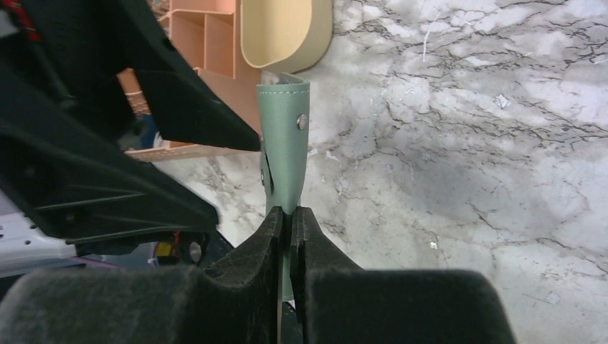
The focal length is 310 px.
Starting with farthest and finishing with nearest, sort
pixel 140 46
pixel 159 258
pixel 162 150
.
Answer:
pixel 159 258, pixel 162 150, pixel 140 46

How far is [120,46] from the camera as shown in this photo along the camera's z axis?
0.18m

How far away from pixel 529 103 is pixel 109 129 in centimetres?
27.9

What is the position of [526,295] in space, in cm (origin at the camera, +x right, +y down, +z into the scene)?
(15.6, 8.6, 21.7)

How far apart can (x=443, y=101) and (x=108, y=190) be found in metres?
0.24

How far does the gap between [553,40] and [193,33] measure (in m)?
0.36

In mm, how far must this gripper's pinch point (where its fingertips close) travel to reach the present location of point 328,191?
179

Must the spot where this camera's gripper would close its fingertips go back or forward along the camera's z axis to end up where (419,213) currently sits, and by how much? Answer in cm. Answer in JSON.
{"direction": "forward", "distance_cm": 11.7}

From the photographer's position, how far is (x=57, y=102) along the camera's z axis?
154 millimetres

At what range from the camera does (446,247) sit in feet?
0.83

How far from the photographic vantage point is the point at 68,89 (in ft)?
0.50

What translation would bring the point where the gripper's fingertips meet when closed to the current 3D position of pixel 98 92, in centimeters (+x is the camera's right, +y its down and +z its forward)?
(-11.0, -6.4, 2.4)

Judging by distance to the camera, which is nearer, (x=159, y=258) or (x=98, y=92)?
(x=98, y=92)

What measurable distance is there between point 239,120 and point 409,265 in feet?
0.62

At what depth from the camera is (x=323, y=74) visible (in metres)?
0.33

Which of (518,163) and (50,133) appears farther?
(518,163)

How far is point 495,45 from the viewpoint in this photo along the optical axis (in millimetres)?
232

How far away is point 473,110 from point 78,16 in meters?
0.26

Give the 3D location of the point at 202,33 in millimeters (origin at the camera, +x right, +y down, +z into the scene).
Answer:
(-128, -173, 380)

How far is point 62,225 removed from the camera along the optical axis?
0.486 ft

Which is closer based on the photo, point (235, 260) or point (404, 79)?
point (235, 260)

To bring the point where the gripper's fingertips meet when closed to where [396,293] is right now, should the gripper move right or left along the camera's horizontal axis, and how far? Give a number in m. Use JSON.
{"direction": "right", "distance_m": 0.016}

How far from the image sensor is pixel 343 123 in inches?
12.44

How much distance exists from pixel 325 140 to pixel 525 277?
20.6 centimetres

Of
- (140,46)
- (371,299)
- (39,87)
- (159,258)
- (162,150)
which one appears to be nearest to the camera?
(371,299)

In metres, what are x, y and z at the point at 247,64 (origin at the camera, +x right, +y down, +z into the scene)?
(-0.072, -0.132, 0.374)

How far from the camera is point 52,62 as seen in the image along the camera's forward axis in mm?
145
